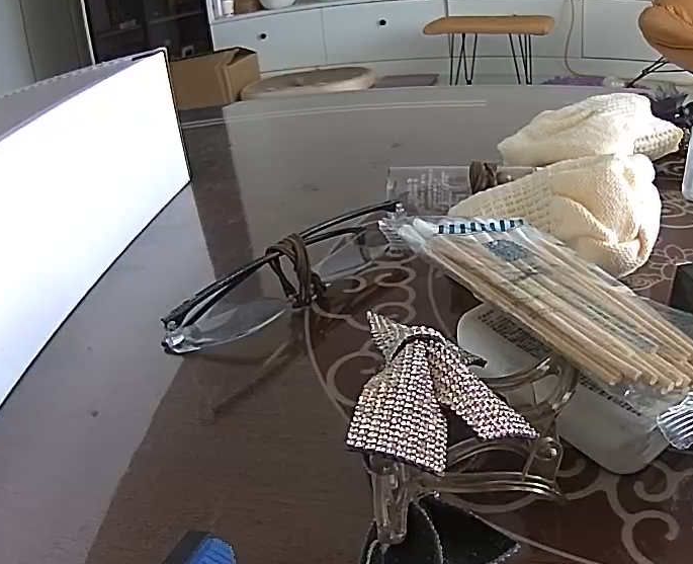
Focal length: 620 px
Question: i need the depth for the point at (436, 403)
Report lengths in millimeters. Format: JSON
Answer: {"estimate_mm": 144}

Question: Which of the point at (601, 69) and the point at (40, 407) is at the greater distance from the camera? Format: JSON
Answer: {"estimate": "point at (601, 69)"}

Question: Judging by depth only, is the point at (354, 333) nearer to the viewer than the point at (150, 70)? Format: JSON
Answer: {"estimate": true}

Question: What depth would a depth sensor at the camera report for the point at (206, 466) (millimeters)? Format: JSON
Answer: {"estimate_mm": 214}

